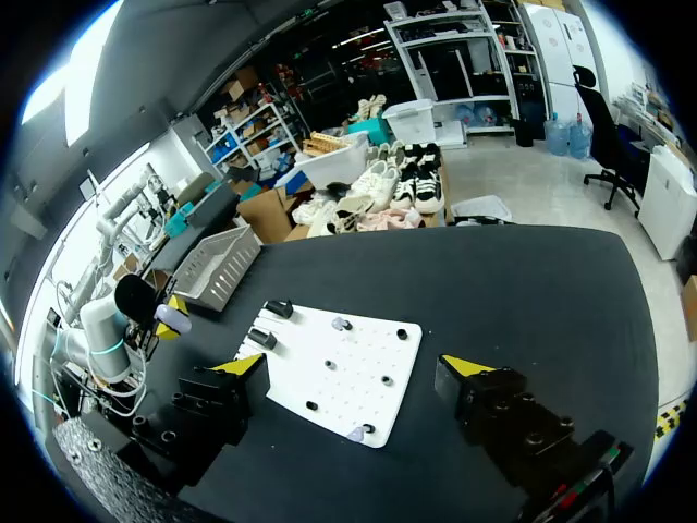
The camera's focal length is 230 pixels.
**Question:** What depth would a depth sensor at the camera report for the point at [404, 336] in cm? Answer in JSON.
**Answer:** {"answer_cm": 26.4}

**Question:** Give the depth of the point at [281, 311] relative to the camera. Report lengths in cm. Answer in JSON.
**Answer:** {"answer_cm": 36.3}

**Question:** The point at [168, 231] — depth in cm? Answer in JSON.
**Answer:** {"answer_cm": 165.6}

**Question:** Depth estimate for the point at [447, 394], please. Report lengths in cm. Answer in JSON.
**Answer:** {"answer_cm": 8.8}

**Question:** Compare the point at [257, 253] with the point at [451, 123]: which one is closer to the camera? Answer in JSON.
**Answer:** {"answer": "point at [257, 253]"}

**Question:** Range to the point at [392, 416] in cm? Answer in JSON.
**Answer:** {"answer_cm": 21.2}

